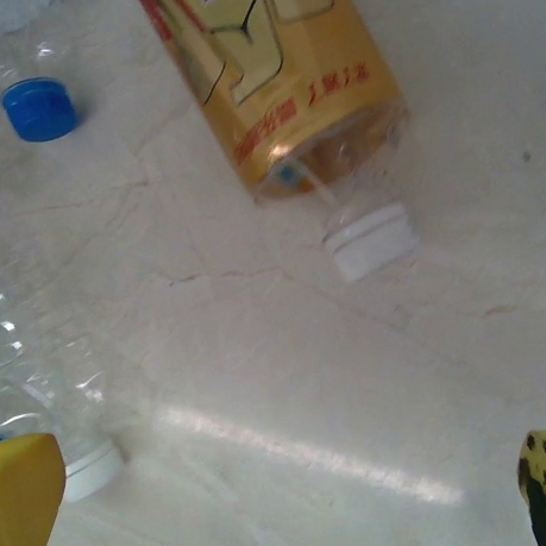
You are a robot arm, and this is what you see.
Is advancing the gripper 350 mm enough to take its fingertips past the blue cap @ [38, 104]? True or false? True
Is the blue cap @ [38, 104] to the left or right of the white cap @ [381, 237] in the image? Left
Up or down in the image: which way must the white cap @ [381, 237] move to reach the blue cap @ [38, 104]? Up
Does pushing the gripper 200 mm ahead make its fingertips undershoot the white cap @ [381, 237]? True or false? False
